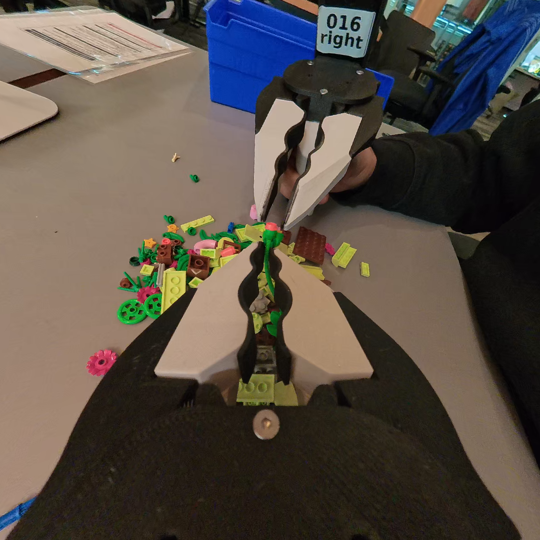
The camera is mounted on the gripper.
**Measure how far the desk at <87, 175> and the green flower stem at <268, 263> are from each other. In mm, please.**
222 millimetres.

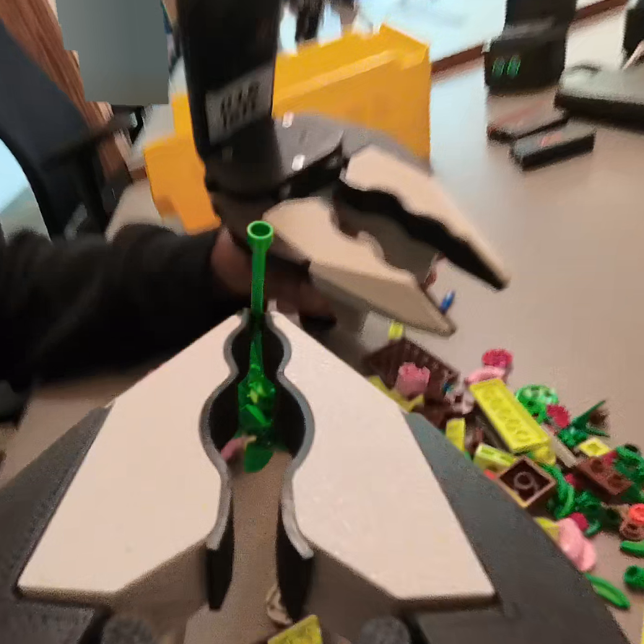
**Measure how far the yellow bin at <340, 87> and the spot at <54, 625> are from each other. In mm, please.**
490 millimetres.

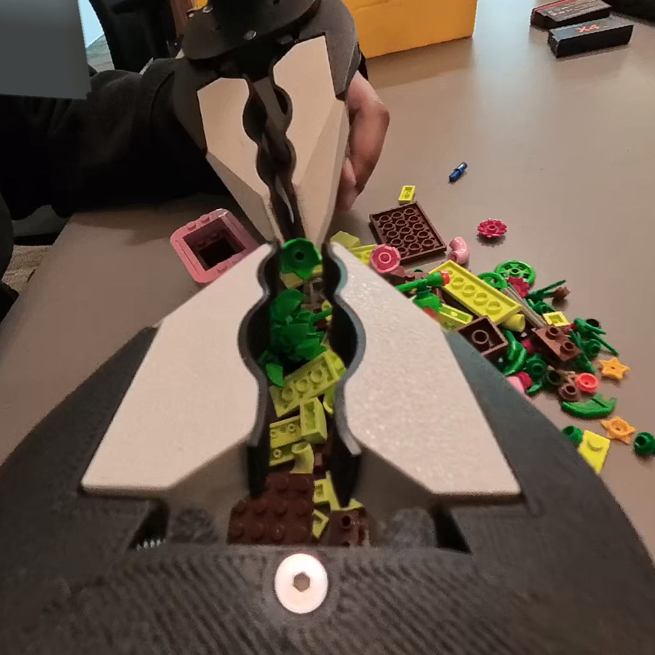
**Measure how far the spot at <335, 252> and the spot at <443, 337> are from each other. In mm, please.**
43 millimetres.

